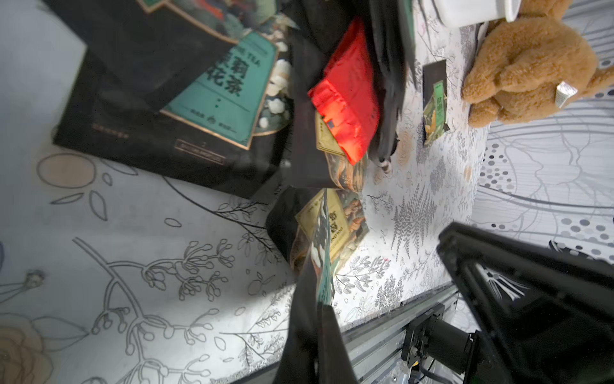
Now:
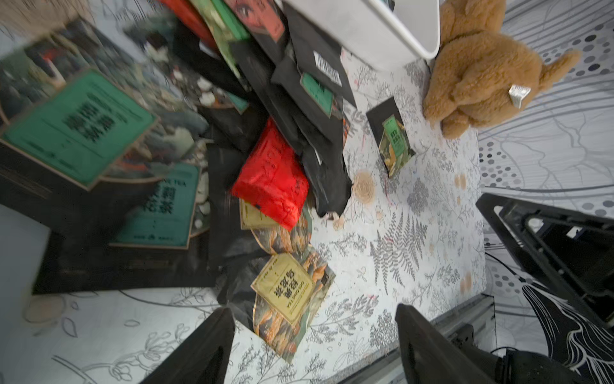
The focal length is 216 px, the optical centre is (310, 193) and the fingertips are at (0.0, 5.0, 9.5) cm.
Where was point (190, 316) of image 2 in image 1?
[234, 232]
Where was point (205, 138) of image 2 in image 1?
[287, 16]
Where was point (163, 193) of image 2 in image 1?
[234, 65]
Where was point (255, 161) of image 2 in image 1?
[342, 66]
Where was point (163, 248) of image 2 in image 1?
[221, 139]
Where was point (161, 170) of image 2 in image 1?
[237, 30]
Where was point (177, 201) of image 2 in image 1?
[247, 83]
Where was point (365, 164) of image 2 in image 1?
[410, 123]
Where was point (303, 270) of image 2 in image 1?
[344, 216]
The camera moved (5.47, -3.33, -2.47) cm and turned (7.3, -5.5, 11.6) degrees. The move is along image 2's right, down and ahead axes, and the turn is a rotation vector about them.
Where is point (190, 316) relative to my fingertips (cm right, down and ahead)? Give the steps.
Match in image 1: (234, 232)
Lens distortion: small
With the camera's turn undone = (234, 232) rotated by (-7.3, 5.5, -11.6) degrees = (266, 272)
Parallax in x = 266 - 190 = 76 px
Pixels from centre = 266 - 310 = -44 px
Depth = (focal length × move right - pixels from centre × move ahead) / parallax = (216 × 5.47 - (-44) × (-2.47)) / 76 = (1181.52 - 108.68) / 76 = 1072.84 / 76 = 14.1 cm
Right of the camera ≈ -7.9 cm
Down from the camera ≈ 7.5 cm
Offset = (right, down, depth) - fingertips = (-7.9, 7.5, 14.1) - (0.0, 5.0, 9.5) = (-7.9, 2.5, 4.6) cm
Between the fingers? no
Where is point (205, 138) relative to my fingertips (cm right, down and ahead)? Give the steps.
Match in image 1: (287, 16)
Lens distortion: small
With the camera's turn undone = (287, 16) rotated by (-7.3, 5.5, -11.6) degrees = (280, 65)
Parallax in x = 280 - 205 = 75 px
Pixels from centre = 280 - 310 = -30 px
Depth = (focal length × move right - pixels from centre × move ahead) / parallax = (216 × 5.47 - (-30) × (-2.47)) / 75 = (1181.52 - 74.1) / 75 = 1107.42 / 75 = 14.8 cm
Right of the camera ≈ -7.2 cm
Down from the camera ≈ -3.5 cm
Offset = (right, down, depth) - fingertips = (-7.2, -3.5, 14.8) - (0.0, 5.0, 9.5) = (-7.2, -8.5, 5.3) cm
Between the fingers? no
